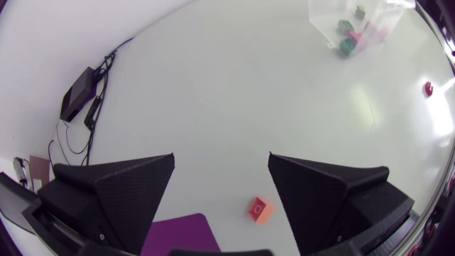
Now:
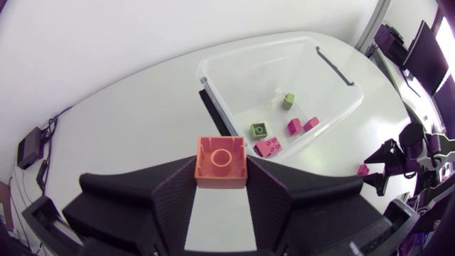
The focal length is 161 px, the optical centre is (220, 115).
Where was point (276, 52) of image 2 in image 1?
out of view
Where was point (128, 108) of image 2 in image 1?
[210, 17]
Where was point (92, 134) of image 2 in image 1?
[167, 46]
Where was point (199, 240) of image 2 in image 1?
[317, 131]
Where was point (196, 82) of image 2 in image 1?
out of view
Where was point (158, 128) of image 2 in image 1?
[251, 25]
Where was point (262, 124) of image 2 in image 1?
[347, 21]
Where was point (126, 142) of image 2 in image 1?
[215, 41]
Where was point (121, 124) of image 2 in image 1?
[205, 30]
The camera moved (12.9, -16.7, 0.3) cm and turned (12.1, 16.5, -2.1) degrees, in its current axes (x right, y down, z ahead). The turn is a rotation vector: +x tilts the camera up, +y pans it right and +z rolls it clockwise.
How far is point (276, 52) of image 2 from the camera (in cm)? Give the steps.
Match in image 1: out of view, so can't triangulate
Depth by eye ≈ 29.8 cm
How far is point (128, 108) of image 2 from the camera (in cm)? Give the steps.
Match in image 1: (210, 17)
Lens distortion: too large to triangulate
Depth by eye ≈ 40.8 cm
